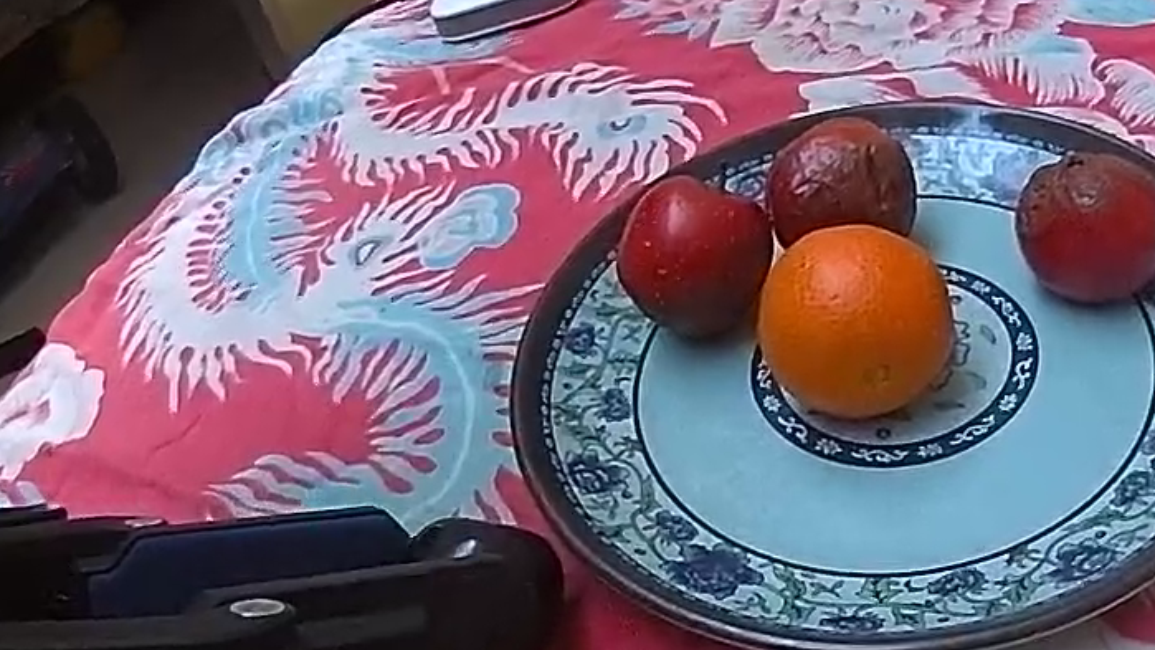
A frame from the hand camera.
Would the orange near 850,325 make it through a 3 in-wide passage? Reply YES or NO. YES
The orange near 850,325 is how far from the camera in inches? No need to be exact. 7 in
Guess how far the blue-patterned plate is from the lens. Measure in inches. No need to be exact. 7 in
